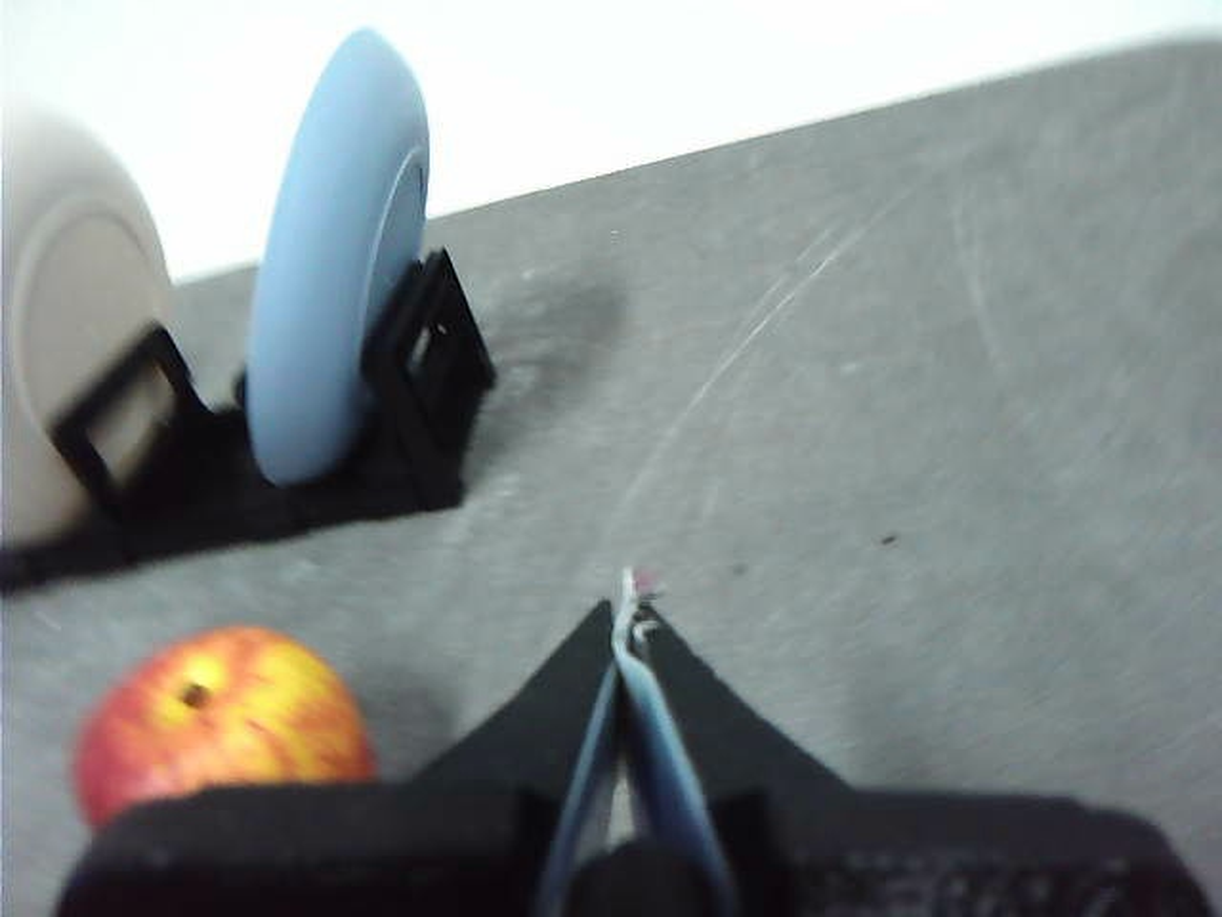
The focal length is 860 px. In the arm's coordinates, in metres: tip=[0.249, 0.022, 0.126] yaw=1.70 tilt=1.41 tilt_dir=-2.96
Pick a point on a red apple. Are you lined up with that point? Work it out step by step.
Red apple: at (220, 717)
Where the gripper would land if lowered straight down: below the image
Gap right in the image ~ -0.124 m
Gap up in the image ~ 0.056 m
Image right, in the arm's axes = (cos(yaw), sin(yaw)) = (cos(1.70), sin(1.70)) = (-0.129, 0.992)
Image up, in the arm's axes = (-sin(yaw), cos(yaw)) = (-0.992, -0.129)
Move = gap right * image right + gap up * image up = -0.124 * (-0.129, 0.992) + 0.056 * (-0.992, -0.129) = (-0.040, -0.130) m
Target = tip + move = (0.249, 0.022) + (-0.040, -0.130) = (0.209, -0.108) m
Length of the move = sqrt((-0.040)**2 + (-0.130)**2) = 0.136 m
Lined up (within 0.02 m)? 0.136 >= 0.02, so no
